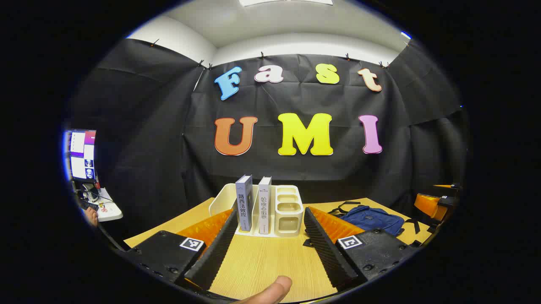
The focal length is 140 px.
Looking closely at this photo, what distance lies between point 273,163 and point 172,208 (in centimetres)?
82.7

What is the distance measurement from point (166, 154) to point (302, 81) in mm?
1102

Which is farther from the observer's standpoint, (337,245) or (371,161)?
(371,161)

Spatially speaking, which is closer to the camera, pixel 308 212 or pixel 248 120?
pixel 308 212

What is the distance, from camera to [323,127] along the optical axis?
0.756 m

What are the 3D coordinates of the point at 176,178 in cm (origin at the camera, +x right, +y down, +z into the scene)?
(-67.0, 20.2, 77.5)

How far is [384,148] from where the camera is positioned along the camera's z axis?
61.2cm

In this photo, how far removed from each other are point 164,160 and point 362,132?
1313mm

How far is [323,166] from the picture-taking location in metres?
0.751

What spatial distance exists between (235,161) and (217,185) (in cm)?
23.0

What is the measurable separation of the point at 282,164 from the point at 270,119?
33.4cm

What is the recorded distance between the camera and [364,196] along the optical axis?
0.679 metres

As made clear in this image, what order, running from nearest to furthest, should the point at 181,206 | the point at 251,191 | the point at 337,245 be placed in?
1. the point at 337,245
2. the point at 251,191
3. the point at 181,206

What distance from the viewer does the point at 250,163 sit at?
2.670ft

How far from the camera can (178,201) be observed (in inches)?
29.77

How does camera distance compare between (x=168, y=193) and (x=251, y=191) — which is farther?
(x=168, y=193)

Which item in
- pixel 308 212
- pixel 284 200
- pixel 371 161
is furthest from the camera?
pixel 371 161

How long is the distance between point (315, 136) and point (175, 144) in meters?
0.947

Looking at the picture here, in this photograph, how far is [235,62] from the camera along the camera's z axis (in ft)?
2.904

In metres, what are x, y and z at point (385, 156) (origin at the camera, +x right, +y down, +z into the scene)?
(0.714, 0.020, 0.605)

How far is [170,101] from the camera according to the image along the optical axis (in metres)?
0.696

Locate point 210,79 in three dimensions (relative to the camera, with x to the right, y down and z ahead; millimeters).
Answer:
(-509, -717, 891)

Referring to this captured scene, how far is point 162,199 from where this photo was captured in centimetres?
64.3
